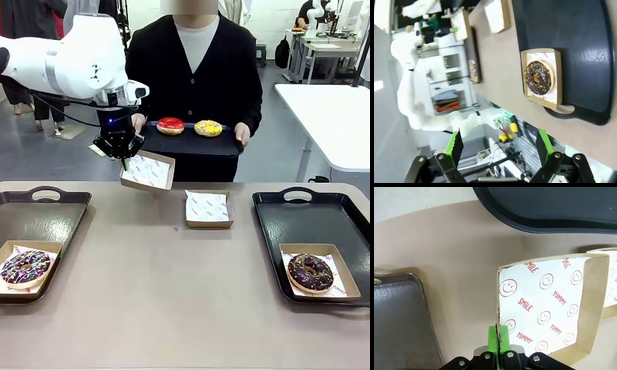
(1) At what distance from the camera does pixel <479, 251> appear? Report lengths in m.
Solution: 0.287 meters
(2) Which one is deeper in the image, pixel <586, 366> or pixel <417, 248>?
Solution: pixel <586, 366>
(3) Tell me: pixel <455, 200> or pixel <513, 355>, which is nearer the camera?
Solution: pixel <513, 355>
(4) How far is pixel <586, 366> to pixel <417, 248>? Report lengths in m.
Solution: 0.486 meters
(5) How far are pixel <513, 355> and pixel <479, 251> from each other? Report lengths in m.
Solution: 0.214 meters
(6) How far back from the lens is pixel <517, 253>? Report lengths in m.
Solution: 0.291 meters
(7) What's the distance to pixel <541, 235> from the camera position? Report lengths in m.
Solution: 0.287 meters
(8) How far does pixel <517, 253> sit from pixel <455, 200>? Report lengths in m.
Solution: 0.145 meters
